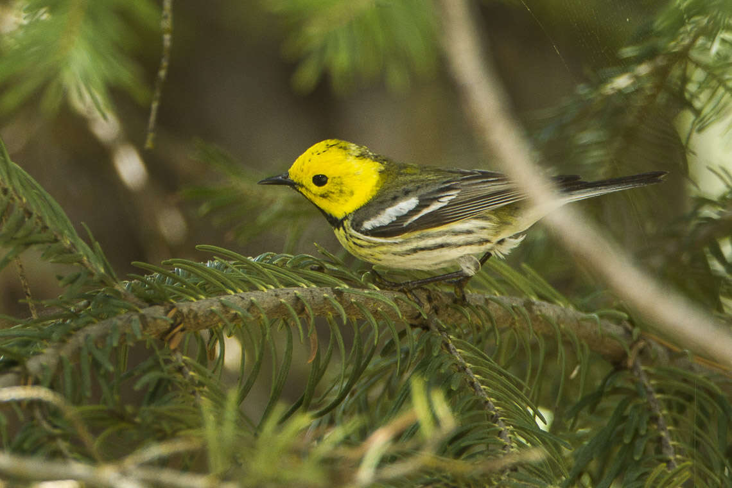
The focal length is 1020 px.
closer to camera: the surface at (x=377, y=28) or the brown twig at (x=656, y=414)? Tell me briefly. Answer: The closer one is the brown twig at (x=656, y=414).
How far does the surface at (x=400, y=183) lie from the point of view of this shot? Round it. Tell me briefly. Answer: Roughly 0.40 meters from the viewpoint.
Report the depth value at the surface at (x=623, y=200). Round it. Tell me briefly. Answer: Looks like 0.36 meters.
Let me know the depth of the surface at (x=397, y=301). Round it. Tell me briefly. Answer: Approximately 0.28 meters.
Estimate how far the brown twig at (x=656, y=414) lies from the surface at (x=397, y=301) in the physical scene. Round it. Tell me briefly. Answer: That's roughly 0.08 meters.
